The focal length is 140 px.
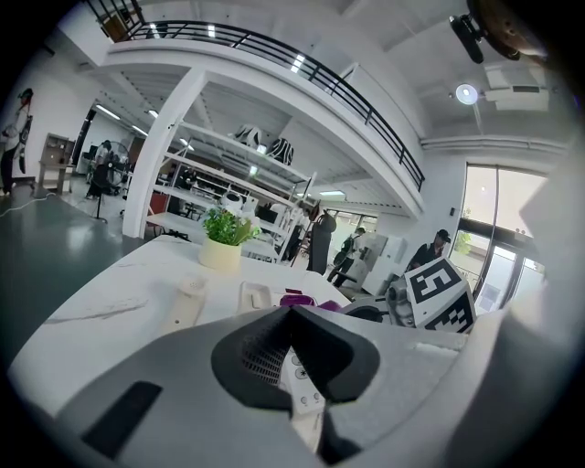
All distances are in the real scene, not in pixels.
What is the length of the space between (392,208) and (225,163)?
19.117ft

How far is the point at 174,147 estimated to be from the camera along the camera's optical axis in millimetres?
3555

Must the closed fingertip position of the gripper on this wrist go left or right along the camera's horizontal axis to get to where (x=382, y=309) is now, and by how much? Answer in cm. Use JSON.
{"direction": "right", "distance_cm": 11.7}

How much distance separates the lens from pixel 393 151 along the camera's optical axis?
231.1 centimetres

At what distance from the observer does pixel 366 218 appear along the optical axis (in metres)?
4.118

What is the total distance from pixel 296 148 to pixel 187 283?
328.3 cm

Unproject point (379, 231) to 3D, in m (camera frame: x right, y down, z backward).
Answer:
(2.647, -0.095, -3.687)

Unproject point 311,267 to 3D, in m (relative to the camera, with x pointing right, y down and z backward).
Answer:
(0.164, 0.259, -1.074)

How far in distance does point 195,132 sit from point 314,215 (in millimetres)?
2106

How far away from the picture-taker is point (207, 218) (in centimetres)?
35.8

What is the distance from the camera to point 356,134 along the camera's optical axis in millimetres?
1738

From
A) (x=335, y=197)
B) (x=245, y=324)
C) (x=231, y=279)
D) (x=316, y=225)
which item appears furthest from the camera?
(x=335, y=197)

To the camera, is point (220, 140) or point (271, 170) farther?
point (271, 170)

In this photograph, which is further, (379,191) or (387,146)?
(379,191)

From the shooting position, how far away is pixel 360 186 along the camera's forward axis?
3.285 m

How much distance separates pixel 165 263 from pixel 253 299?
0.257 meters

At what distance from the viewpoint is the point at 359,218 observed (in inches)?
166.91

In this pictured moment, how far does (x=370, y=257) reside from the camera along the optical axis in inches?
135.18

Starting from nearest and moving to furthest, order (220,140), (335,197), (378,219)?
1. (220,140)
2. (378,219)
3. (335,197)

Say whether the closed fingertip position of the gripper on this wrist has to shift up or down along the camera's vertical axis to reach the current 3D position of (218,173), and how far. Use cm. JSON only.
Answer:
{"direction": "up", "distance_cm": 78.7}

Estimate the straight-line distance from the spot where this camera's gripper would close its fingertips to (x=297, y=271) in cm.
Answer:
50.2

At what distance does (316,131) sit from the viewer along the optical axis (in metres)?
1.747

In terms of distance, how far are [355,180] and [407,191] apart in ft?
3.963

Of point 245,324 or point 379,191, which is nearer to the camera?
point 245,324

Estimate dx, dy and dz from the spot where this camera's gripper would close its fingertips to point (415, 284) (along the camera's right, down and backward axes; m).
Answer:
(0.139, 0.006, -0.015)

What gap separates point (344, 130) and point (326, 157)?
1.055 metres

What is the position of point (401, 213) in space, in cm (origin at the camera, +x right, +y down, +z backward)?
(304.2, -59.0, -316.6)
